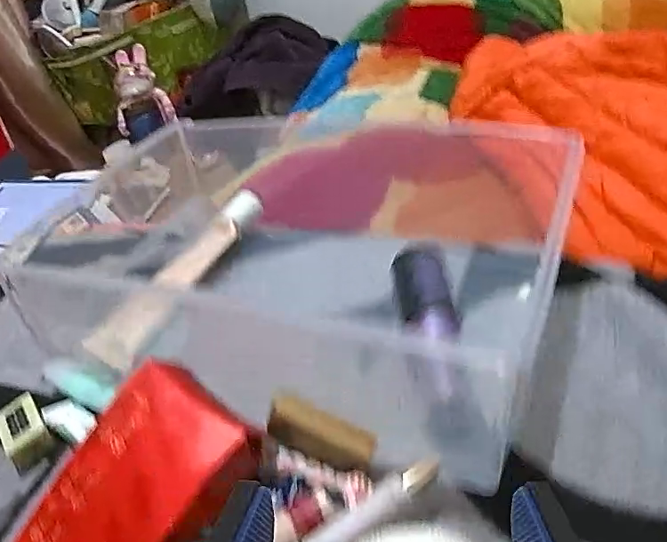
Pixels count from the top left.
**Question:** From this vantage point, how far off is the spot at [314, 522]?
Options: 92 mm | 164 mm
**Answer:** 164 mm

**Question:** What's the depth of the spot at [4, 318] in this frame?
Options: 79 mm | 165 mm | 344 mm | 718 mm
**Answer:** 344 mm

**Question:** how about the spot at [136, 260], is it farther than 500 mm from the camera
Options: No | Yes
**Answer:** No

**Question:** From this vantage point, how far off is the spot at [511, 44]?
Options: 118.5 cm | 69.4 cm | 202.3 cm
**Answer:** 69.4 cm

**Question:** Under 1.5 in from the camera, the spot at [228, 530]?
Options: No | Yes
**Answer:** No

